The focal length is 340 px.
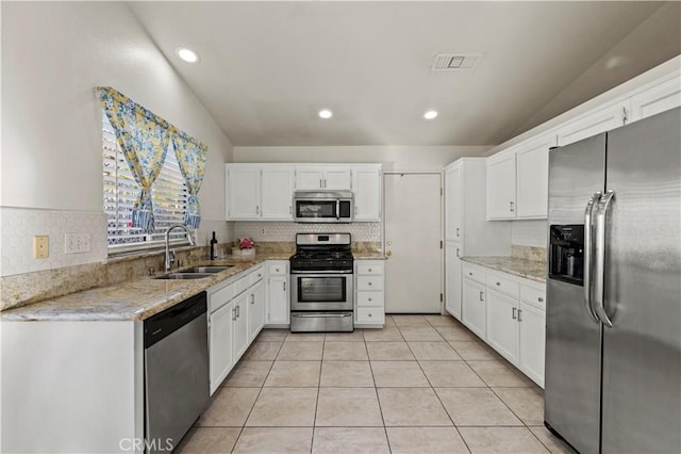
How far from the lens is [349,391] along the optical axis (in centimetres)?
265

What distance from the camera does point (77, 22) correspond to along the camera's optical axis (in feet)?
6.49

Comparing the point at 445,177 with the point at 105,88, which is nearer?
the point at 105,88

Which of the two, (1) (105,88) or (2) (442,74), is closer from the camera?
(1) (105,88)

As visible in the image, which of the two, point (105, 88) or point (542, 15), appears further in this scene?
point (542, 15)

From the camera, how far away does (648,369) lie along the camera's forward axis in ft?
4.66

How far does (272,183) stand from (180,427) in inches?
122

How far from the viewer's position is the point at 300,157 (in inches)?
191

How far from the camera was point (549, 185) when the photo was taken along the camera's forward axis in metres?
2.08

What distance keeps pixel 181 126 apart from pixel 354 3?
1.89 meters

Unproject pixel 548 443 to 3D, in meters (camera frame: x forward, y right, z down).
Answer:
(2.04, 1.24, 1.29)

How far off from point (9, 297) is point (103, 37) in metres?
1.67

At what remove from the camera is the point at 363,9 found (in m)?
2.56

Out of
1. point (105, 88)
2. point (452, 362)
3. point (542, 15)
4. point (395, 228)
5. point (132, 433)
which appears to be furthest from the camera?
point (395, 228)

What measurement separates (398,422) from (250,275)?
6.29 feet

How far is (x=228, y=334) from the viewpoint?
2.71m

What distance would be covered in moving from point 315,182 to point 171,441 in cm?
322

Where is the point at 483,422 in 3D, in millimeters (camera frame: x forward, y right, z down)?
(2262, 946, 1290)

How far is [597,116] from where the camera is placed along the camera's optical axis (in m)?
2.35

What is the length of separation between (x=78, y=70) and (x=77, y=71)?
0.01 meters

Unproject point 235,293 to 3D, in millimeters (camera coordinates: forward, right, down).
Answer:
(2926, -896, 569)

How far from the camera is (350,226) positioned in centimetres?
480

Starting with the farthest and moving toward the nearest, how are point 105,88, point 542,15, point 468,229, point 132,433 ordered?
point 468,229
point 542,15
point 105,88
point 132,433
